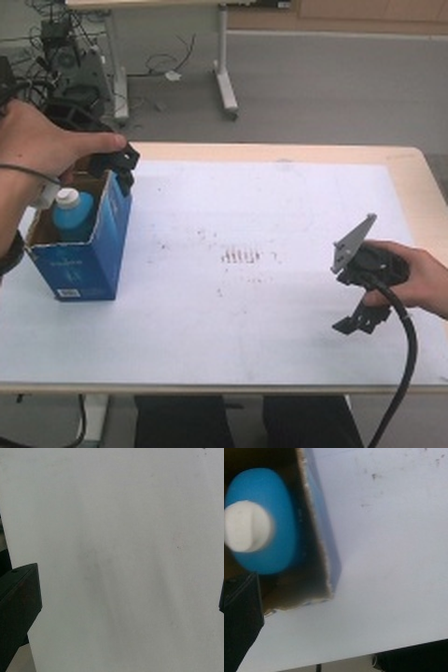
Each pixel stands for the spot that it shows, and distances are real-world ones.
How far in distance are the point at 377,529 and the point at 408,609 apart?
0.422 feet

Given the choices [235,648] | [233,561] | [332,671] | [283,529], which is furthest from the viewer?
[332,671]

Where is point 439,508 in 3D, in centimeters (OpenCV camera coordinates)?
(14.8, -7.3, 33.7)

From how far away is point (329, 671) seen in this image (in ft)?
3.581

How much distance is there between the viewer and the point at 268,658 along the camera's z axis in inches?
14.78

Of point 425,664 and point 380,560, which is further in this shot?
point 425,664

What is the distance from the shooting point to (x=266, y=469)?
0.196 meters

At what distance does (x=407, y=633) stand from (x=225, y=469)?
1.071 ft

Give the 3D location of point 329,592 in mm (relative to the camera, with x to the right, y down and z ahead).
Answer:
(-5, 26, 191)

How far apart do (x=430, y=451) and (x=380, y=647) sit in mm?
293

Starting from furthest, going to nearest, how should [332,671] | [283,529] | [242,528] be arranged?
[332,671]
[283,529]
[242,528]

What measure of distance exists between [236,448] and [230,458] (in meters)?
0.022

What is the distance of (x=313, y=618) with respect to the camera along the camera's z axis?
0.365 metres

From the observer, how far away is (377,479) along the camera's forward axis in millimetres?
336

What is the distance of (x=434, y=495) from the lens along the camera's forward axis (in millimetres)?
335

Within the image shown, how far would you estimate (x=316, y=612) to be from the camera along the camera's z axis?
0.363m

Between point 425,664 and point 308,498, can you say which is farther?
point 425,664

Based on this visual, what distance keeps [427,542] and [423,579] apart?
5.4 cm

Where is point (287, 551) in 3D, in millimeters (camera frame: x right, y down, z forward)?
(-36, -6, 185)

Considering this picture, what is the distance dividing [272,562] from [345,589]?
0.190 m

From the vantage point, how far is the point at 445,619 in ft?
1.168

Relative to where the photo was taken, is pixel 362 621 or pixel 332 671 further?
pixel 332 671

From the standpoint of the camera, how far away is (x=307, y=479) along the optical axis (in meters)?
0.187
